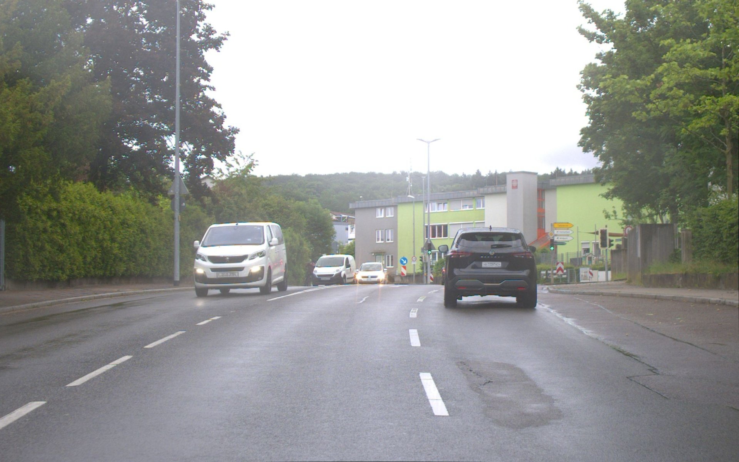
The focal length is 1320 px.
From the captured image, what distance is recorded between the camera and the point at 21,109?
2614 cm

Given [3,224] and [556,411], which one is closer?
[556,411]

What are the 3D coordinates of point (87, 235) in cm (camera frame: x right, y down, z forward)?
(-849, 27, 4003)

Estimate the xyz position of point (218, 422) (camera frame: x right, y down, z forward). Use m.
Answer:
(-1.09, 1.43, 9.65)

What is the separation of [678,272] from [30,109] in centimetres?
1704

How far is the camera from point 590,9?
43.8 metres

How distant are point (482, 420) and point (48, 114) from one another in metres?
18.9

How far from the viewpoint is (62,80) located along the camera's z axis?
2970cm

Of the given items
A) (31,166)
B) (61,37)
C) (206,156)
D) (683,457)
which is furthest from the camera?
(206,156)

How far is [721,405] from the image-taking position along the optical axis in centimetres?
1161

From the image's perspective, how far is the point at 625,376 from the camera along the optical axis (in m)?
13.2

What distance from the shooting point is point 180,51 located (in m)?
51.1

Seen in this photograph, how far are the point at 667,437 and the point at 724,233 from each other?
81.9ft

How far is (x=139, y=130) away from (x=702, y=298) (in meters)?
31.5

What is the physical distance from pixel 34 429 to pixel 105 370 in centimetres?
401

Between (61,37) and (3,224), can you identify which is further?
(3,224)

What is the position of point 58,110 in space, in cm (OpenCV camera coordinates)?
(-645, -240, 2756)

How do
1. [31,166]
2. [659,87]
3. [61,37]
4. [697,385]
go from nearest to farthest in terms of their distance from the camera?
[697,385]
[31,166]
[61,37]
[659,87]

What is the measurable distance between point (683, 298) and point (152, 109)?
26.8 meters

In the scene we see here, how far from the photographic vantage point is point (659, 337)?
18.6 metres

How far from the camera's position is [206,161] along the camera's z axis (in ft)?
188

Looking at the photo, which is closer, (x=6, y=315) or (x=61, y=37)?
(x=6, y=315)

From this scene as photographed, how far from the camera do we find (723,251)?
34.1m
